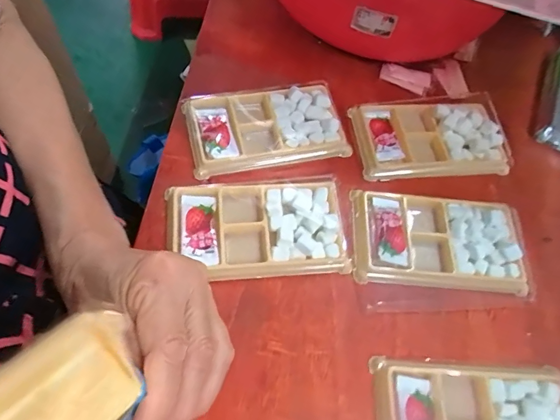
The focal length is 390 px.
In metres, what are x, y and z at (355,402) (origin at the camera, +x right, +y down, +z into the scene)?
(0.050, 0.127, 0.258)

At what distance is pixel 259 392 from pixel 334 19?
0.999 feet

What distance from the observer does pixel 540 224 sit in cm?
33.7

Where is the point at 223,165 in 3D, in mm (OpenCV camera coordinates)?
(-46, -37, 322)

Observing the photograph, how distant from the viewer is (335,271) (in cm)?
29.6

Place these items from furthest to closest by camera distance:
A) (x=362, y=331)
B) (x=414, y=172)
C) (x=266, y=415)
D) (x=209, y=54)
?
(x=209, y=54)
(x=414, y=172)
(x=362, y=331)
(x=266, y=415)

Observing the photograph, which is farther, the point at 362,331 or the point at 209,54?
the point at 209,54

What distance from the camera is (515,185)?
1.150ft

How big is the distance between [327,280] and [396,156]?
12.6 centimetres

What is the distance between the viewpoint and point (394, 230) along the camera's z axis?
305 millimetres

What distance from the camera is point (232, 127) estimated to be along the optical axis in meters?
0.335

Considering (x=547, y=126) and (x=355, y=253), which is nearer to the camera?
(x=355, y=253)

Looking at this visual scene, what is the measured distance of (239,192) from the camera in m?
0.314

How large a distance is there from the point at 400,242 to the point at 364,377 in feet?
0.335

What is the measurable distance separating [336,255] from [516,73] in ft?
0.936

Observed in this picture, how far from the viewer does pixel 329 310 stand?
0.282 metres

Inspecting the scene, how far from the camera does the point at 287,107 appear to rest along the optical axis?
0.354 m

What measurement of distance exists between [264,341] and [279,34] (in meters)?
0.309

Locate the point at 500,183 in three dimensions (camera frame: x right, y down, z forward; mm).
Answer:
(196, -24, 347)

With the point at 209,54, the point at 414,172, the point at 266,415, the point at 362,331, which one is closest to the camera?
the point at 266,415

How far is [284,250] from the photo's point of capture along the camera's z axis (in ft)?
0.959

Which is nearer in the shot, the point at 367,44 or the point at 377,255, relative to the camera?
the point at 377,255

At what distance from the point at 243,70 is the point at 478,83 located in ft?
0.773
